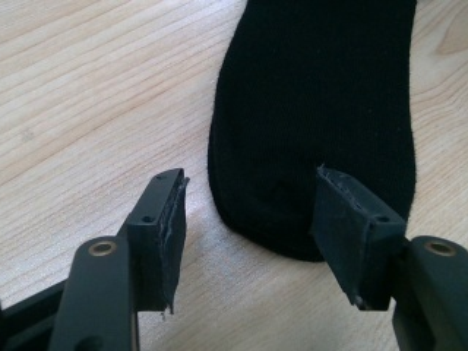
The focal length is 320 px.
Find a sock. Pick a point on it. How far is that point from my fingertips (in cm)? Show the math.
Where the fingertips would meet: at (243, 196), depth ≈ 11.4 cm
Sock: at (312, 101), depth ≈ 13.2 cm
Forward = object depth - fingertip depth = 13.2 - 11.4 = 1.8 cm
Right of the fingertips ≈ 3.0 cm
Down from the fingertips ≈ -3.8 cm
Distance = √(forward² + right² + down²) = √(1.8² + 3.0² + (-3.8)²) = 5.2 cm
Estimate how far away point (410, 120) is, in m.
0.138
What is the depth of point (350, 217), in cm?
7.6
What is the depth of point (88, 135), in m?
0.139
